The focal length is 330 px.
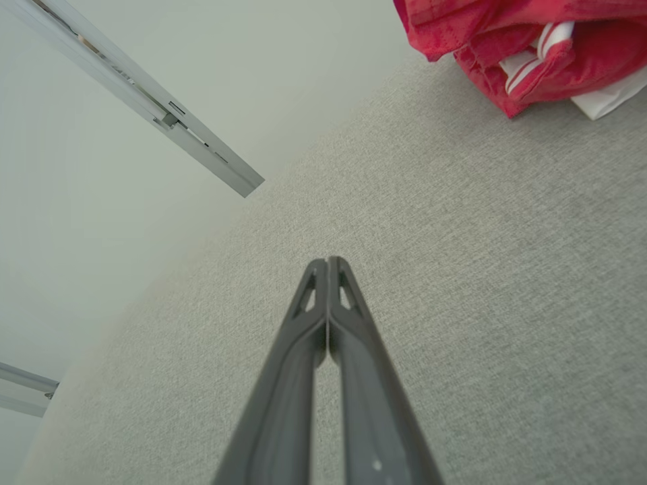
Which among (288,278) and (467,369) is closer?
(467,369)

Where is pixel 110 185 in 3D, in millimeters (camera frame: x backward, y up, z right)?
(-753, 132, -491)

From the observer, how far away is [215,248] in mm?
406

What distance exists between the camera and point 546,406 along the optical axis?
12.8 cm

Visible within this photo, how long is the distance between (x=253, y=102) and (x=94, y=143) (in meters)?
0.351

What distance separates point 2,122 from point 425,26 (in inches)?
33.46

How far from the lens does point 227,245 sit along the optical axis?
380 millimetres

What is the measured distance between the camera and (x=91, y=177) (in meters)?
0.734

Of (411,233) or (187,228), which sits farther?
(187,228)

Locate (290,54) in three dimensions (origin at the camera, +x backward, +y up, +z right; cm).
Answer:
(-65.7, 37.4, -6.5)

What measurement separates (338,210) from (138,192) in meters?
0.679

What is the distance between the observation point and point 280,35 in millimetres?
634

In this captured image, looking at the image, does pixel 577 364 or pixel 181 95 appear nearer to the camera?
pixel 577 364

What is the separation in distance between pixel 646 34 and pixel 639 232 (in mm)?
99

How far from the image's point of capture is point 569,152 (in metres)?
0.175

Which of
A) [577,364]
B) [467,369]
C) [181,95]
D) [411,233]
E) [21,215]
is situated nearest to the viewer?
[577,364]

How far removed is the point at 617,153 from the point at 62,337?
51.72 inches

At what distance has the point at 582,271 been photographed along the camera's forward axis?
0.471 feet

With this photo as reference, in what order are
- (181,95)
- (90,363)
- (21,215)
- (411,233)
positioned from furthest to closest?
(21,215), (181,95), (90,363), (411,233)

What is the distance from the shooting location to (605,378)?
122 mm

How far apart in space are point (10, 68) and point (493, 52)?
82.1 centimetres

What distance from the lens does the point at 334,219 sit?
26.9 centimetres

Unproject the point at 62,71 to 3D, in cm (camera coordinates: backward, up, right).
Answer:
(-60.7, 32.9, -49.9)
